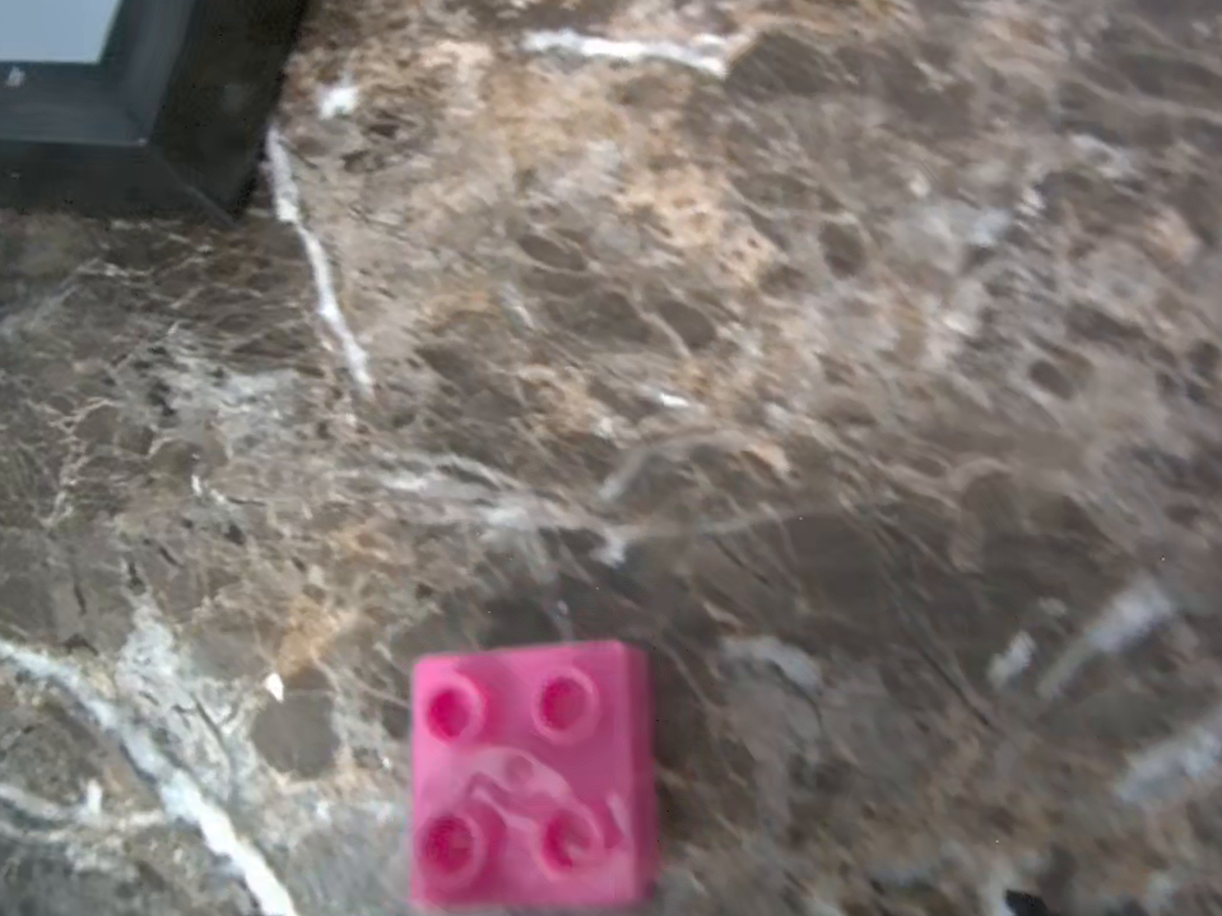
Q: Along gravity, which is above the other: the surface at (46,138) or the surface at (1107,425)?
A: The surface at (46,138).
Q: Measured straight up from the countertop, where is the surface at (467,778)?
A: 2.0 centimetres.
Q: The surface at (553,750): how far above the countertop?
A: 1.9 centimetres.
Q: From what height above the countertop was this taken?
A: 13.9 centimetres.
